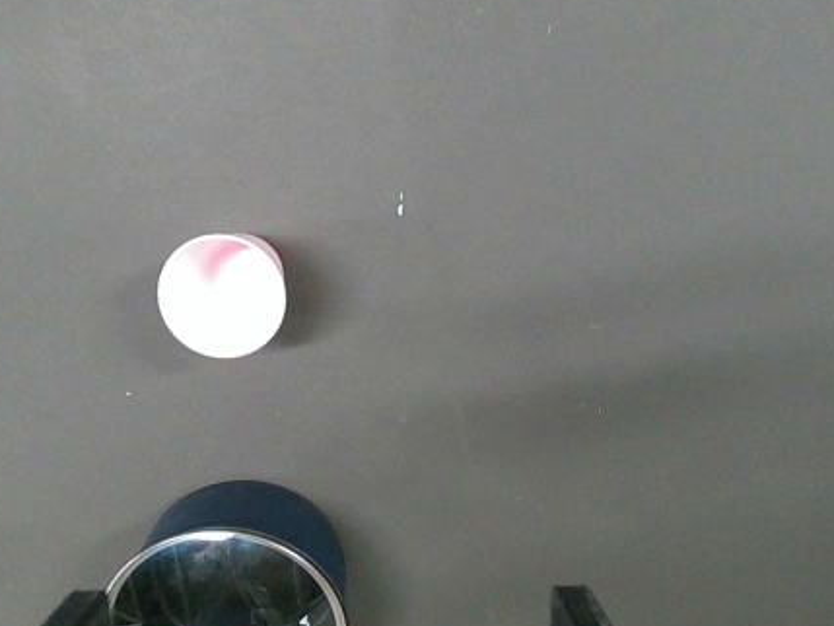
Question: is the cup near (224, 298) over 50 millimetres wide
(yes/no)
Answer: Yes

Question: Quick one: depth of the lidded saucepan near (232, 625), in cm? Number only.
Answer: 53.2

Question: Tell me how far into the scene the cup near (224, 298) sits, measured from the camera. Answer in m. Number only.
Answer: 0.465

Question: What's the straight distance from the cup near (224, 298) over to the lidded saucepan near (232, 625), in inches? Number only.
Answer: 9.3

